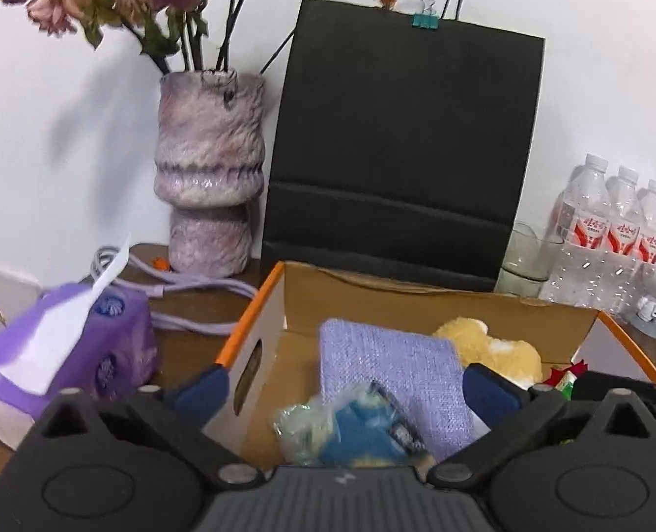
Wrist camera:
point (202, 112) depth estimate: 339 millimetres
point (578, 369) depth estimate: 222 millimetres
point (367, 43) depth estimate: 314 millimetres
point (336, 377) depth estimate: 197 millimetres
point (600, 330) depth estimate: 294 millimetres
